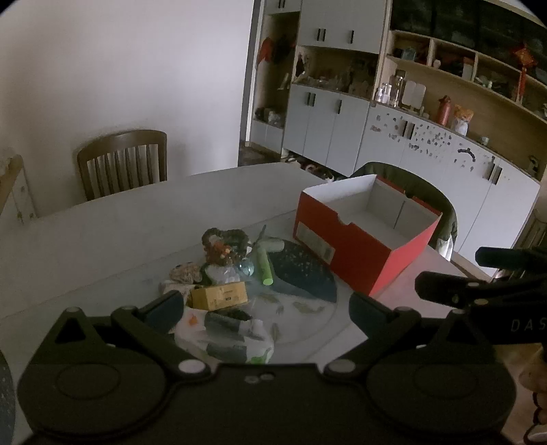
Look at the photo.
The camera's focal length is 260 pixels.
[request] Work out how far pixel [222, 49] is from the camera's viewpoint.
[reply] ~38.1 inches.
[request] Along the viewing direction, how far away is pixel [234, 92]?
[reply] ~44.9 inches.
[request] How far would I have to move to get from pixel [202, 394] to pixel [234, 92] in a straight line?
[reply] ~52.4 inches.
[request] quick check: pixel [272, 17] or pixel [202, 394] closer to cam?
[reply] Pixel [202, 394].
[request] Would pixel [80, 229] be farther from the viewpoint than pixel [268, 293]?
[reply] Yes.
